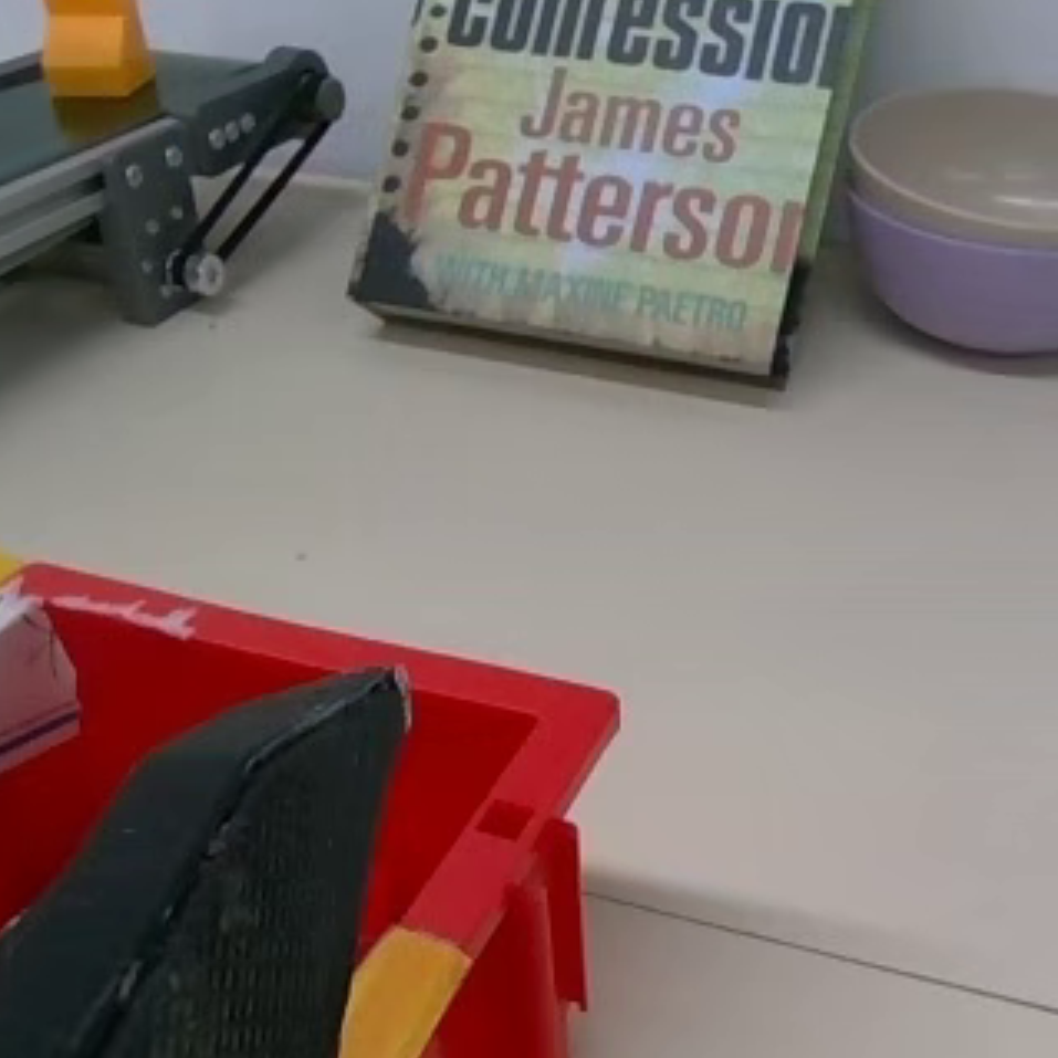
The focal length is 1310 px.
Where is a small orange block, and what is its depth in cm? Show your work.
Location: (87, 24)
Edge pixels: (43, 25), (142, 20)
Size in pixels = √((142 − 43)² + (25 − 20)²) = 99 px
Physical size ≈ 3.8 cm
Distance from the camera = focal length × physical size ÷ size in pixels = 1310 × 3.8 ÷ 99 = 50.3 cm
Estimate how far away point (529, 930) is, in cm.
19.8
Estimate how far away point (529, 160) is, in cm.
49.1
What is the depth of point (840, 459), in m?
0.457
